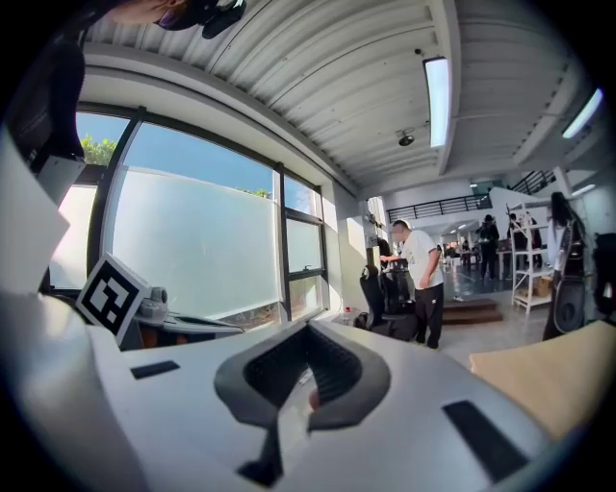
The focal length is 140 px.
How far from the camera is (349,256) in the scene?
6.769 ft

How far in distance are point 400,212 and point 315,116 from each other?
19.371ft

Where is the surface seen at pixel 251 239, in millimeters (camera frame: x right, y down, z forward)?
(-604, -70, 1398)

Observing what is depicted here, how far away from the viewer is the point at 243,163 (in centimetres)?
136.4

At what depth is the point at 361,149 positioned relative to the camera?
1831 mm

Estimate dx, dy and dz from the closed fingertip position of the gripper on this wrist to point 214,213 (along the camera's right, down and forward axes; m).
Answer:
(-0.842, -0.341, 1.003)

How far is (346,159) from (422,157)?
1315mm

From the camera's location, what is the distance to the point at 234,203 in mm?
1266

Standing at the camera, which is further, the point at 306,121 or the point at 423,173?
the point at 423,173

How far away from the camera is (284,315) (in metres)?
1.54

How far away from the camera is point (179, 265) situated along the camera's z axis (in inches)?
33.84

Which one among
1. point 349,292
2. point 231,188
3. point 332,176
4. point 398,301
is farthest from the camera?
point 332,176

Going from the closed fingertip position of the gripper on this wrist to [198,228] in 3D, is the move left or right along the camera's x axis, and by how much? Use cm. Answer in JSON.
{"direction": "left", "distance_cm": 91.0}

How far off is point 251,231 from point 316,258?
1101 millimetres

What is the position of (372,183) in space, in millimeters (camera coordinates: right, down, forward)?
(1324, -1375, 2839)

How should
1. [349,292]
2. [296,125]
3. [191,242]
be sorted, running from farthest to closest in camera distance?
[349,292] → [296,125] → [191,242]

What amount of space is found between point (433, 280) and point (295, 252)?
1636 millimetres

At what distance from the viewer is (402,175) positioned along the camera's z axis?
2.43 m

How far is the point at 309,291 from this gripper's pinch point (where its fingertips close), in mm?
2120

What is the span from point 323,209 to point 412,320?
197.1 centimetres

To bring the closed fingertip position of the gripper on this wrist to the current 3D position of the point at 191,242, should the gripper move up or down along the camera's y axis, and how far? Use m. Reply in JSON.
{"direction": "up", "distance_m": 0.085}

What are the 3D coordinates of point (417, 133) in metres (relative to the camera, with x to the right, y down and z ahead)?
(1.416, -1.527, 1.378)

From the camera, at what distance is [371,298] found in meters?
1.45

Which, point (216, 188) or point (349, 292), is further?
point (349, 292)

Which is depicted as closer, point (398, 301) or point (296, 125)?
point (296, 125)

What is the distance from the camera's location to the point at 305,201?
2178mm

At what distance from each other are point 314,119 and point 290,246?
1.53 m
